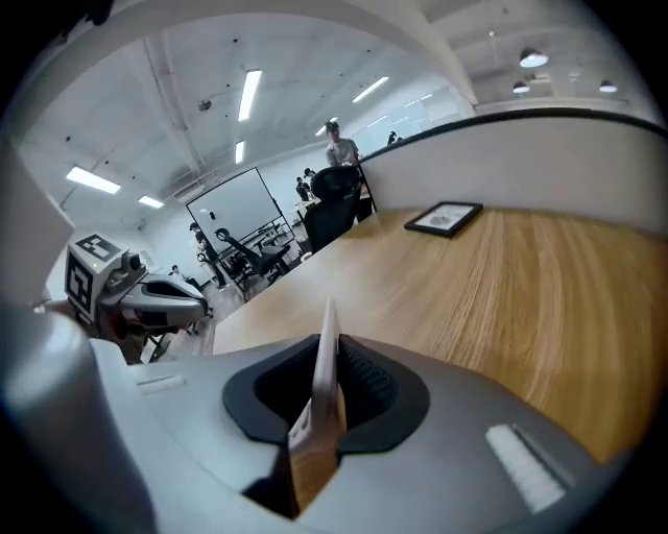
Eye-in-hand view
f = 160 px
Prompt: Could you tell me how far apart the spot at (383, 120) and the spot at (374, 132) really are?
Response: About 1.6 ft.

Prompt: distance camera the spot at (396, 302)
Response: About 0.8 ft.

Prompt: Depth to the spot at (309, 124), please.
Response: About 15.0 ft.

